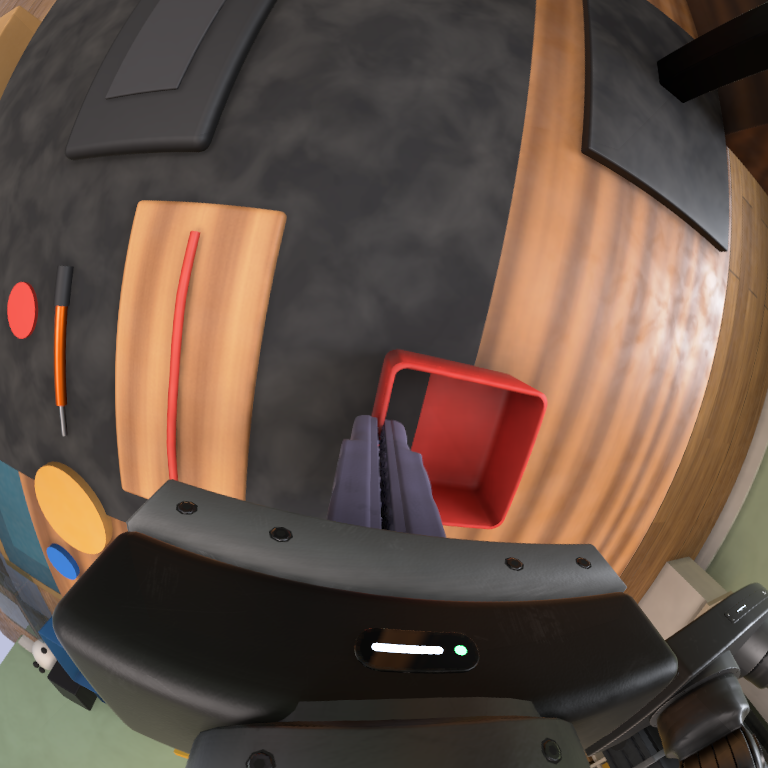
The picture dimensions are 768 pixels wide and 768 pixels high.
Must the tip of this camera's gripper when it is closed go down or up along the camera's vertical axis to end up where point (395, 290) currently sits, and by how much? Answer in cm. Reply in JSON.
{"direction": "up", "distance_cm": 8.5}

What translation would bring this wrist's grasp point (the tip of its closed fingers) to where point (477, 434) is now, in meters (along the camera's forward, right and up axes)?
(0.046, 0.068, -0.005)

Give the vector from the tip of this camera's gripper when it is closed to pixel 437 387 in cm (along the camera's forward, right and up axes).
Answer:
(3.6, 3.8, 2.7)

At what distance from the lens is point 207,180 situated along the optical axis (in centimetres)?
17.5

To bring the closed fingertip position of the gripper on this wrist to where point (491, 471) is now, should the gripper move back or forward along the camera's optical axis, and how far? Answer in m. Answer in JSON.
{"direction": "forward", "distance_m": 0.040}

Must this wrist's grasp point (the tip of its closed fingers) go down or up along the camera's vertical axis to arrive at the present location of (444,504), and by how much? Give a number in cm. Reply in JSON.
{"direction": "down", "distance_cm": 4.8}

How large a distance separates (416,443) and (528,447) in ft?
0.247

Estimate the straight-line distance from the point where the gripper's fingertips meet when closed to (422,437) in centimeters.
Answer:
5.3

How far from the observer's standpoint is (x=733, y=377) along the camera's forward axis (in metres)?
1.127

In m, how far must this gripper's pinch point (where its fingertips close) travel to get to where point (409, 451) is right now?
0.042

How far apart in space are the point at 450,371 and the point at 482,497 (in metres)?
0.107

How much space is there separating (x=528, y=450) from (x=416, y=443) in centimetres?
7.5

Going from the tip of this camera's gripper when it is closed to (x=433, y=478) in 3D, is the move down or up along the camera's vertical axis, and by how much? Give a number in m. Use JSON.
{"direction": "down", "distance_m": 0.037}

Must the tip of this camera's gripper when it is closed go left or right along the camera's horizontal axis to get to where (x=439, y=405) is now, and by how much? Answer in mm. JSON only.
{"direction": "right", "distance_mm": 40}

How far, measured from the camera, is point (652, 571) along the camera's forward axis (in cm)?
139.4

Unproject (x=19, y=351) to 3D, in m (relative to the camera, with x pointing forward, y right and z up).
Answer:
(0.182, -0.320, 0.029)

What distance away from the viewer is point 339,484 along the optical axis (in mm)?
107

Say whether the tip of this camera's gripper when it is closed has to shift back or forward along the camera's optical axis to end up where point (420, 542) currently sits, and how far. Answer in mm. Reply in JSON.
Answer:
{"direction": "back", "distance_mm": 114}

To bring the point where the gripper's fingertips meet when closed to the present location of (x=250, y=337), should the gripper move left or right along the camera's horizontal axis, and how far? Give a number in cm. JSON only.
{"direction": "left", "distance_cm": 7.6}

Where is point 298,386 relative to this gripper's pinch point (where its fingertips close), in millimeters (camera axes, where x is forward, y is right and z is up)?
(29, -49, 28)
